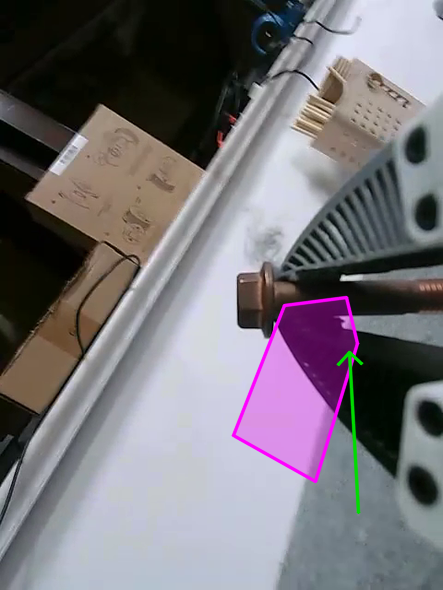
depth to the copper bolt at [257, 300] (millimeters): 109
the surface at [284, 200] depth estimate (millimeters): 612
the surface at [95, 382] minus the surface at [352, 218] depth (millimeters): 311
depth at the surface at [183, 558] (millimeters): 392
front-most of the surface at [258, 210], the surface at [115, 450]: surface at [115, 450]
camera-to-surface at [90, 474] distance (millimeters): 397
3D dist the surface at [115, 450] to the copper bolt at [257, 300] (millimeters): 357
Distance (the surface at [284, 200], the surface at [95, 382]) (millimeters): 374
